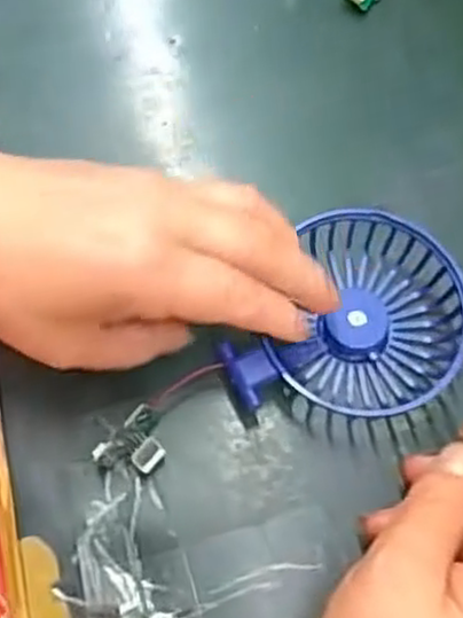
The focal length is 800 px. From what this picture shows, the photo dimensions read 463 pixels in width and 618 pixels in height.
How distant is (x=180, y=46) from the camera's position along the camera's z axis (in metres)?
0.420

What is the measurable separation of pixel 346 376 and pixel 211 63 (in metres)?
0.181

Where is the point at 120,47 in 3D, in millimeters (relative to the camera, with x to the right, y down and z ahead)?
(-59, -140, 413)

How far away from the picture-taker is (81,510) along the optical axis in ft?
1.137

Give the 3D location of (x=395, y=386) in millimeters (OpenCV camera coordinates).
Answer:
(72, 33, 364)

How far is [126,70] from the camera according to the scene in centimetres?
41.0

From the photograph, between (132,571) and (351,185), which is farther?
(351,185)

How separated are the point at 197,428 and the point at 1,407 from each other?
0.088 metres

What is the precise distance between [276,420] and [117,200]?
13.1 centimetres

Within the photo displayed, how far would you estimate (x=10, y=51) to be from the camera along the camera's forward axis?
41.7 cm

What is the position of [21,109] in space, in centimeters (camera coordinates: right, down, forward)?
(-11.2, -10.6, 41.0)

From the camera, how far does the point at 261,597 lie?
0.338m

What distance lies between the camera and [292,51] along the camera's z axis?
1.385 feet

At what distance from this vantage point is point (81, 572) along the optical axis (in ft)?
1.113

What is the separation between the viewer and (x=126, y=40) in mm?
414

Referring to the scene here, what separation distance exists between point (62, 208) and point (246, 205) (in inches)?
2.81

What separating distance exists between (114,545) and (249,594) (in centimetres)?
5.8

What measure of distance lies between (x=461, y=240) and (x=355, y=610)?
18.0 cm

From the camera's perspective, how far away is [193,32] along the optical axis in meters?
0.423
